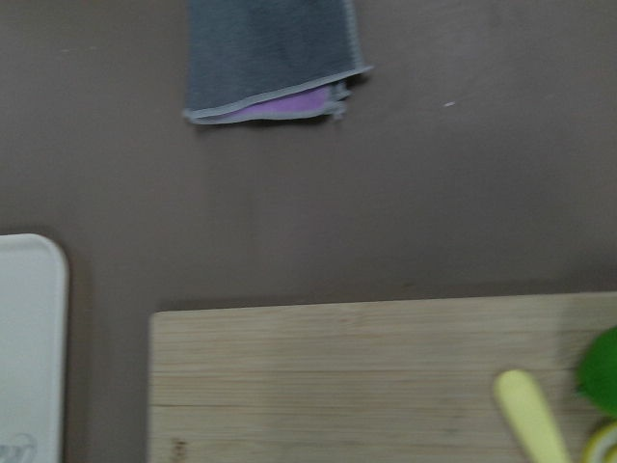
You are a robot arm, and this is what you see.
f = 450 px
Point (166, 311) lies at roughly 0.33m from the camera.
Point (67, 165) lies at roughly 0.36m from the camera.
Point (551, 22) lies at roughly 0.29m from the camera.
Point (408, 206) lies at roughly 0.30m from the camera.
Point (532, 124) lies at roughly 0.29m from the camera.
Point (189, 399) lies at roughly 0.31m from the camera.
